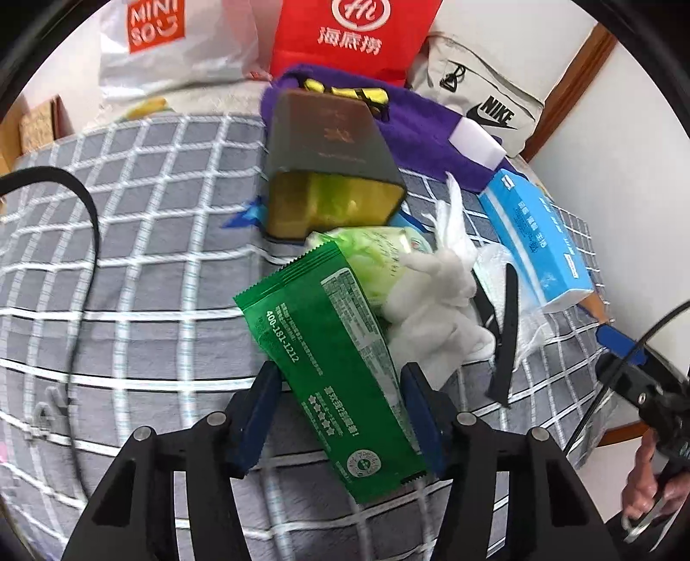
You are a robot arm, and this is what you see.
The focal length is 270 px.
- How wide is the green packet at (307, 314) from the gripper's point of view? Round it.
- 4 cm
